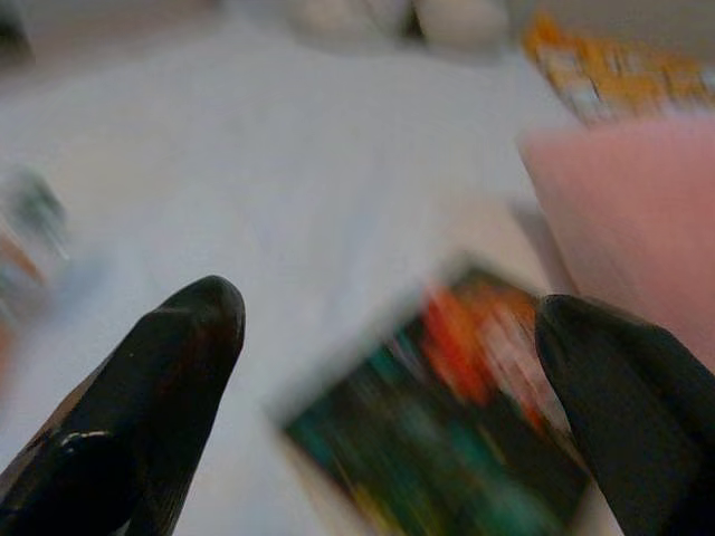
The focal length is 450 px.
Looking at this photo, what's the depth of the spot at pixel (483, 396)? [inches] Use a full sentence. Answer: The estimated depth of the spot at pixel (483, 396) from the camera is 11.2in.
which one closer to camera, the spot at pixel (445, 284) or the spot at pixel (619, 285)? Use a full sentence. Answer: When the spot at pixel (445, 284) and the spot at pixel (619, 285) are compared by distance to the camera, the closer is the spot at pixel (619, 285).
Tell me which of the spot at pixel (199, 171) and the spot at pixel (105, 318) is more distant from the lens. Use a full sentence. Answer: Of the spot at pixel (199, 171) and the spot at pixel (105, 318), the one sitting further away is the spot at pixel (199, 171).
